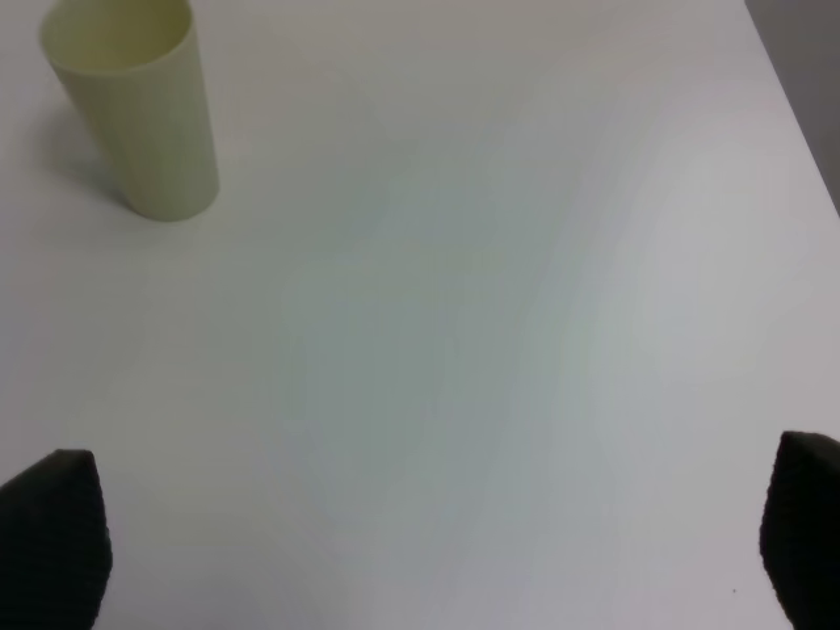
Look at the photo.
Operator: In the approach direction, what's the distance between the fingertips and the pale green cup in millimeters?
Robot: About 356 millimeters.
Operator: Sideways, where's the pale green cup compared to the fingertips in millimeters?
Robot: Left 151 millimeters.
